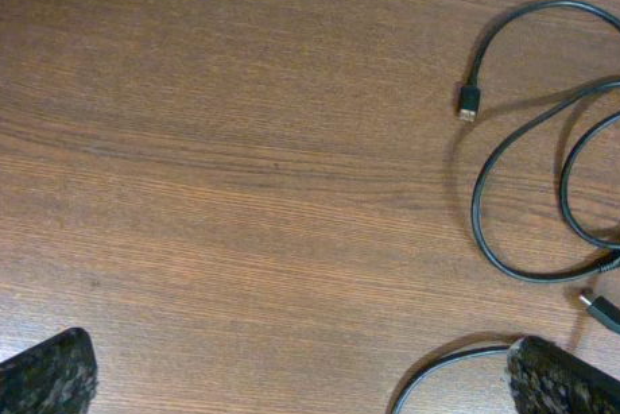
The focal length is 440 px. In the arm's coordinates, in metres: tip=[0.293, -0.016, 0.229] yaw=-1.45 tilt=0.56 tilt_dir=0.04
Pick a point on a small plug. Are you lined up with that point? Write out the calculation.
Small plug: pixel (469, 92)
Going straight down, the gripper lands at: (295, 276)
Offset right in the picture ≈ 0.137 m
Offset up in the picture ≈ 0.146 m
Picture right, in the arm's axes = (cos(yaw), sin(yaw)) = (cos(-1.45), sin(-1.45)) = (0.121, -0.993)
Picture up, in the arm's axes = (-sin(yaw), cos(yaw)) = (0.993, 0.121)
Move = offset right × picture right + offset up × picture up = 0.137 × (0.121, -0.993) + 0.146 × (0.993, 0.121) = (0.162, -0.118) m
Goal = tip + move = (0.293, -0.016) + (0.162, -0.118) = (0.455, -0.134) m
Length of the move = √(0.162² + (-0.118)²) = 0.200 m
Lined up (within 0.02 m)? 0.200 ≥ 0.02, so no
